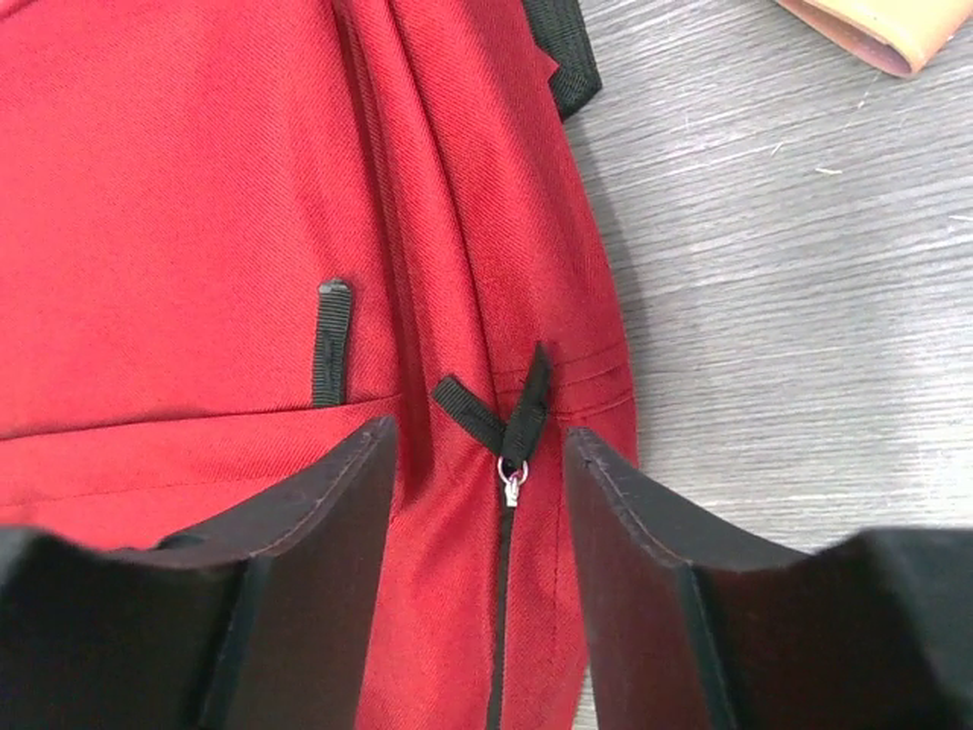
From the camera's view, to sweep the tan notebook at (893, 34) away from the gripper, do you sweep to the right? yes
Which way should the tan notebook at (893, 34) be pushed to move it toward the nearest side edge of the photo, right or left? right
